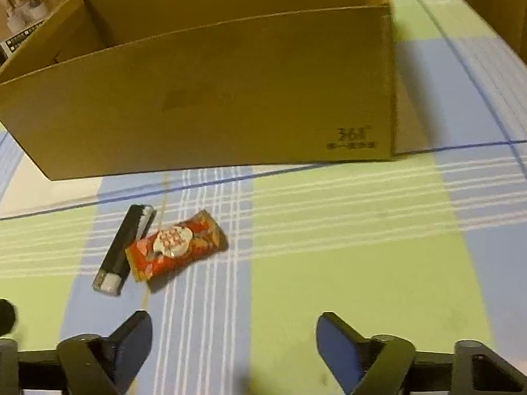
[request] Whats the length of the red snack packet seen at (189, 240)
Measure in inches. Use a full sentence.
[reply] The physical length of the red snack packet seen at (189, 240) comes to roughly 2.8 inches.
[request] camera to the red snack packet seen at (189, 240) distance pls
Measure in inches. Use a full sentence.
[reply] Relative to the camera, the red snack packet seen at (189, 240) sits at a depth of 10.7 inches.
